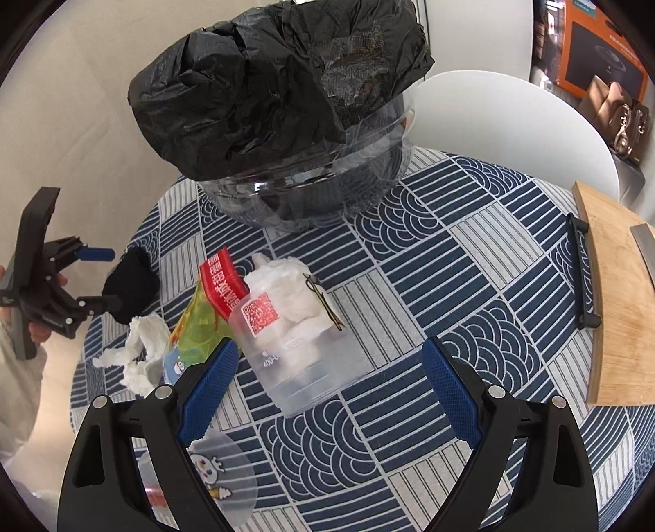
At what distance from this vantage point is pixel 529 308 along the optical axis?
0.15m

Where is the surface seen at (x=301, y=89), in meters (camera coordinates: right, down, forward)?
(-0.010, -0.076, 0.085)

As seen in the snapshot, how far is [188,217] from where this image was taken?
0.984 feet

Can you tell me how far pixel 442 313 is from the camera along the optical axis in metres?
0.17

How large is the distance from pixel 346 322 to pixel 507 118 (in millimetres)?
393

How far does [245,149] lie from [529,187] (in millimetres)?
287

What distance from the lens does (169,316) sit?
23.2 centimetres

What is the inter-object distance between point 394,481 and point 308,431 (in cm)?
7.4

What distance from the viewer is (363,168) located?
0.17 meters

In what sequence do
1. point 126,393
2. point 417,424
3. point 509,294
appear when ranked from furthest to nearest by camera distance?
point 126,393 > point 509,294 > point 417,424

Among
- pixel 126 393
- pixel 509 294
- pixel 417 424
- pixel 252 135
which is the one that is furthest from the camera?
pixel 126 393

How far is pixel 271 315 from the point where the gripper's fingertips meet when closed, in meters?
0.03

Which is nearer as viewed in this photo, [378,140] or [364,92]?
[364,92]

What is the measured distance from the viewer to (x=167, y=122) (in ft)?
0.32

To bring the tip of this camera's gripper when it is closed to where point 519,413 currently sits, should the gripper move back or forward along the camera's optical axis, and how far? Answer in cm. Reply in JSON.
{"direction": "back", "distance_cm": 7.7}

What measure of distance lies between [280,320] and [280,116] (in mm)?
102

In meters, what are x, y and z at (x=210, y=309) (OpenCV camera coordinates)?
(-0.084, 0.028, 0.167)

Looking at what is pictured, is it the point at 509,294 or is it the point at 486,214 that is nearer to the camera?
the point at 509,294

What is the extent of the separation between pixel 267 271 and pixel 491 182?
244mm

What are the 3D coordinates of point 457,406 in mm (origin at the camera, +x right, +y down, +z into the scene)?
(47, 48, 72)

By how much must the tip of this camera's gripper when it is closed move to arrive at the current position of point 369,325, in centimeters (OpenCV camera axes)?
(3.1, 0.3, 5.5)

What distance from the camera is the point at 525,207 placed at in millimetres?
195

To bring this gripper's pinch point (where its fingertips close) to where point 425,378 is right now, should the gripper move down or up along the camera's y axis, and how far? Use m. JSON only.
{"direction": "down", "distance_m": 0.038}

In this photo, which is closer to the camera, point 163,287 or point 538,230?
point 538,230

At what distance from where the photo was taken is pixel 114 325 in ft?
0.82

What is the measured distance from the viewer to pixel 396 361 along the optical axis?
16.6 cm

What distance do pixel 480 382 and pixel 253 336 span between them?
0.11 m
